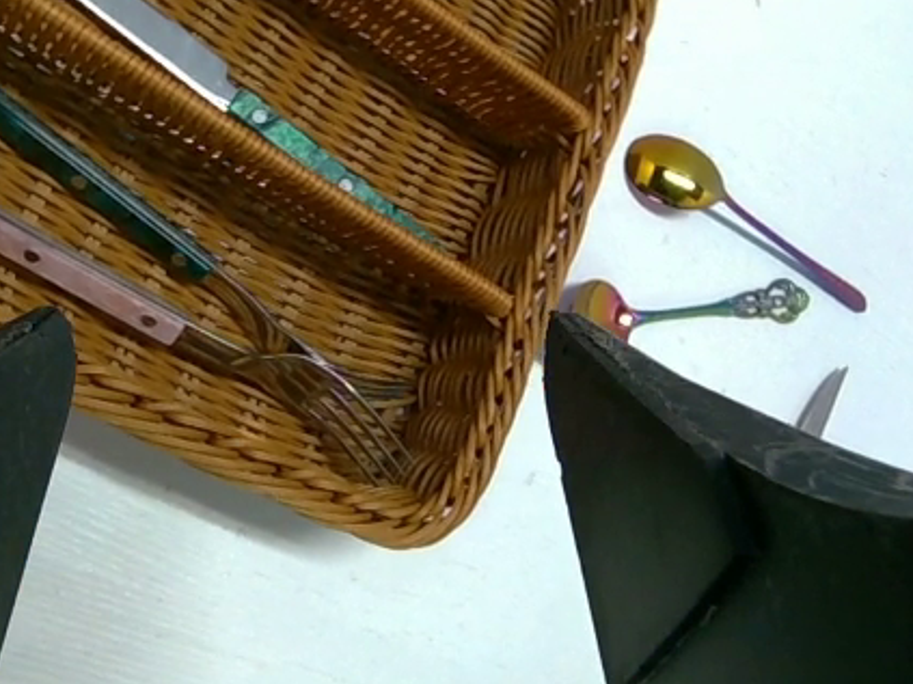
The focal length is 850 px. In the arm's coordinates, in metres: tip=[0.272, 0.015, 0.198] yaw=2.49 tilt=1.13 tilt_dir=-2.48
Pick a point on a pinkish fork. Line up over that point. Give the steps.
Pinkish fork: at (93, 292)
Spot straight below the gripper: (87, 358)
Error right in the picture ≈ -0.002 m
Error up in the picture ≈ 0.022 m
Picture right, in the arm's axes = (cos(yaw), sin(yaw)) = (cos(2.49), sin(2.49)) = (-0.795, 0.606)
Picture up, in the arm's axes = (-sin(yaw), cos(yaw)) = (-0.606, -0.795)
Move = error right · picture right + error up · picture up = -0.002 · (-0.795, 0.606) + 0.022 · (-0.606, -0.795) = (-0.012, -0.019) m
Target = tip + move = (0.272, 0.015) + (-0.012, -0.019) = (0.260, -0.004) m
Distance to move = √((-0.012)² + (-0.019)²) = 0.022 m
Lined up before moving (within 0.02 m)? 0.022 ≥ 0.02, so no
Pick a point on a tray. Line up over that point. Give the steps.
Tray: at (611, 11)
Spot straight below the gripper: (87, 358)
Error right in the picture ≈ 0.218 m
Error up in the picture ≈ 0.160 m
Picture right, in the arm's axes = (cos(yaw), sin(yaw)) = (cos(2.49), sin(2.49)) = (-0.795, 0.606)
Picture up, in the arm's axes = (-sin(yaw), cos(yaw)) = (-0.606, -0.795)
Move = error right · picture right + error up · picture up = 0.218 · (-0.795, 0.606) + 0.160 · (-0.606, -0.795) = (-0.270, 0.005) m
Target = tip + move = (0.272, 0.015) + (-0.270, 0.005) = (0.002, 0.020) m
Distance to move = √((-0.270)² + 0.005²) = 0.270 m
Lined up before moving (within 0.02 m)? 0.270 ≥ 0.02, so no
